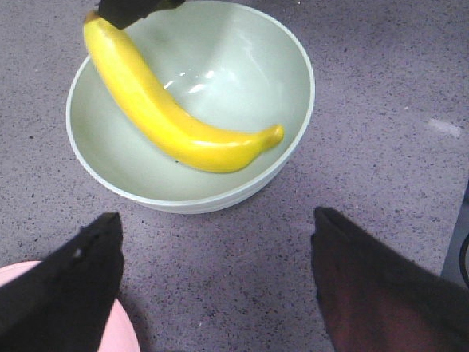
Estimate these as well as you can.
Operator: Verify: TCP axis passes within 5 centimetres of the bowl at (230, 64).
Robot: yes
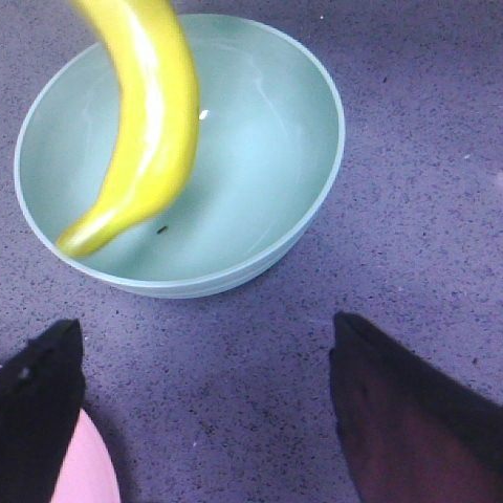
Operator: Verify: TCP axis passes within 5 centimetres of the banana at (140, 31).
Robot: no
